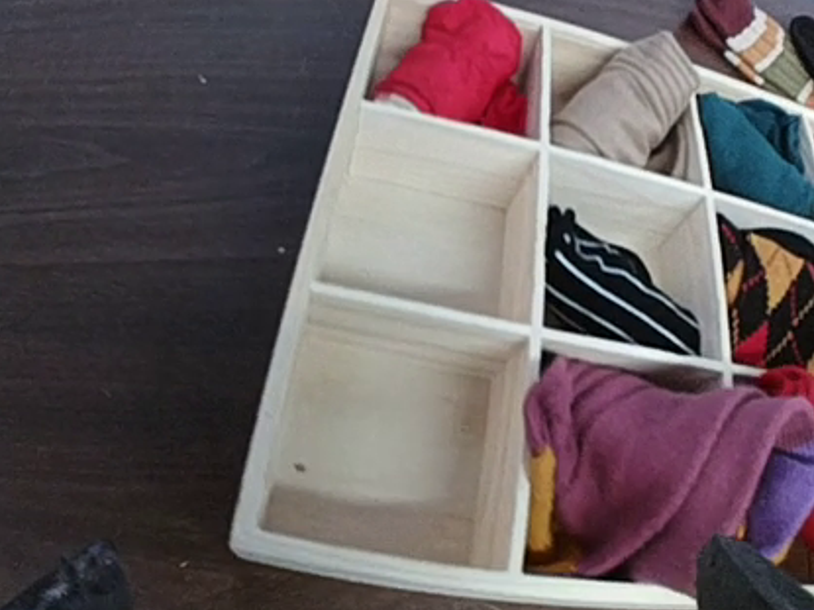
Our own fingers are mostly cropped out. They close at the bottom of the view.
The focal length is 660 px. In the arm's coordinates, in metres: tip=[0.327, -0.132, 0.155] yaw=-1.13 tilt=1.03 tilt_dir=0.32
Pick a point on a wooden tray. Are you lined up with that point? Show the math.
Wooden tray: pixel (383, 477)
Going straight down, the gripper lands at: (336, 608)
Gap right in the image ≈ 0.015 m
Gap up in the image ≈ 0.051 m
Image right, in the arm's axes = (cos(yaw), sin(yaw)) = (cos(-1.13), sin(-1.13)) = (0.427, -0.904)
Image up, in the arm's axes = (-sin(yaw), cos(yaw)) = (0.904, 0.427)
Move = gap right × image right + gap up × image up = 0.015 × (0.427, -0.904) + 0.051 × (0.904, 0.427) = (0.053, 0.008) m
Target = tip + move = (0.327, -0.132) + (0.053, 0.008) = (0.380, -0.124) m
Length of the move = √(0.053² + 0.008²) = 0.054 m
Lined up (within 0.02 m)? 0.054 ≥ 0.02, so no
